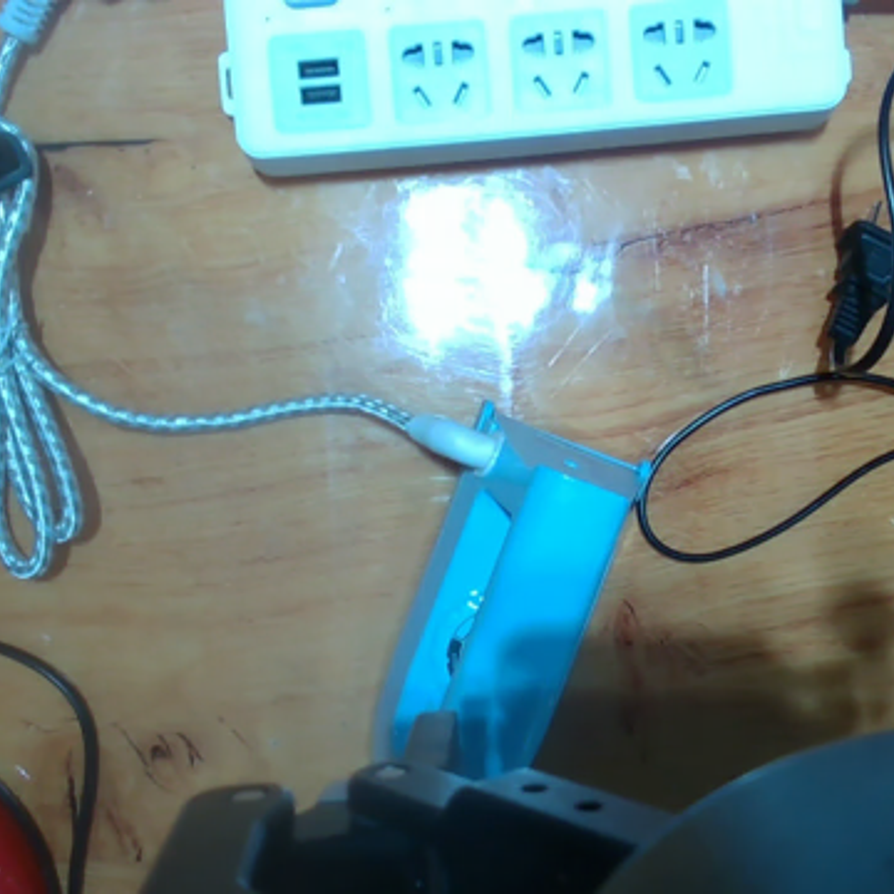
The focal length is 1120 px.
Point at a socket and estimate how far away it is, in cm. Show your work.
Location: (438, 50)
Edges: (394, 76), (488, 69)
Span in pixels = √((488 - 394)² + (76 - 69)²) = 94 px
Physical span ≈ 3.3 cm
Depth = focal length · physical span / span in pixels = 1120 · 3.3 / 94 = 39.3 cm
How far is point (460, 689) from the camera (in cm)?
33.8
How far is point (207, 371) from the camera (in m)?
0.424
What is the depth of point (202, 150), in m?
0.422
